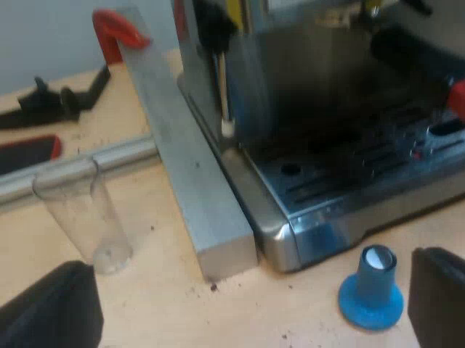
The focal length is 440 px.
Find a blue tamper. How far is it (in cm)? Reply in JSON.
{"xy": [373, 290], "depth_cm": 33.0}
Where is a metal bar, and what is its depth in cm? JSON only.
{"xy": [185, 159], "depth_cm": 44.8}
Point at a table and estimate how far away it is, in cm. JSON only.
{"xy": [167, 312], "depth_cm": 38.2}
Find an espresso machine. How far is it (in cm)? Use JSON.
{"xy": [320, 109], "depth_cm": 46.5}
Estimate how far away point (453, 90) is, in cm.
24.5
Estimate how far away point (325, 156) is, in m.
0.424
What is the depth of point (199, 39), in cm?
36.9
